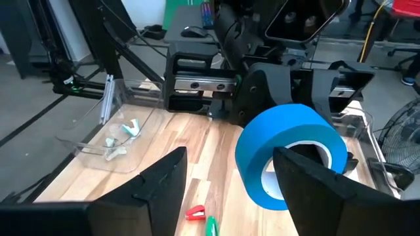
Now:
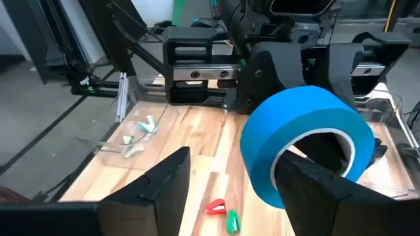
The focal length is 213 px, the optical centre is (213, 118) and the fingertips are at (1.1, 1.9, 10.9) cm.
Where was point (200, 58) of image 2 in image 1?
[199, 70]
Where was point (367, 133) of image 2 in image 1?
[341, 147]
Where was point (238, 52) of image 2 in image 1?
[231, 67]
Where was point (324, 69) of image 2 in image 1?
[308, 89]
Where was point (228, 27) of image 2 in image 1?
[221, 41]
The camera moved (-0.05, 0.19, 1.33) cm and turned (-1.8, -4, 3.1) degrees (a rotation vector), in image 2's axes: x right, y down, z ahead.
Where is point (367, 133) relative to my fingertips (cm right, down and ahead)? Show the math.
Same point in image 1: (341, 147)
Lens distortion: small
Corrected for the turn = (341, 147) rotated by (1.8, 4, -3.1) degrees = (363, 134)
Shift in x = 363 − 367 = -4 px, too small to triangulate
Depth ≈ 9.7 cm
Right of the camera = (x − centre x) × depth ÷ focal length = (367 − 213) × 9.7 ÷ 213 = 7.0 cm
Down from the camera = (y − centre y) × depth ÷ focal length = (133 − 118) × 9.7 ÷ 213 = 0.7 cm
From the fingertips = (right, down, depth) − fingertips = (7.0, 0.7, 9.7) − (1.1, 1.9, 10.9) = (5.9, -1.2, -1.2) cm
Between the fingers? no
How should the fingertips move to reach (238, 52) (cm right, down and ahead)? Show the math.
Same point in image 1: (231, 67)
Lens distortion: small
Corrected for the turn = (231, 67) rotated by (1.8, 4, -3.1) degrees = (243, 58)
Shift in y = 58 − 52 = 6 px, too small to triangulate
Depth ≈ 16.6 cm
Right of the camera = (x − centre x) × depth ÷ focal length = (238 − 213) × 16.6 ÷ 213 = 1.9 cm
Down from the camera = (y − centre y) × depth ÷ focal length = (52 − 118) × 16.6 ÷ 213 = -5.1 cm
From the fingertips = (right, down, depth) − fingertips = (1.9, -5.1, 16.6) − (1.1, 1.9, 10.9) = (0.8, -7.0, 5.7) cm
Between the fingers? no
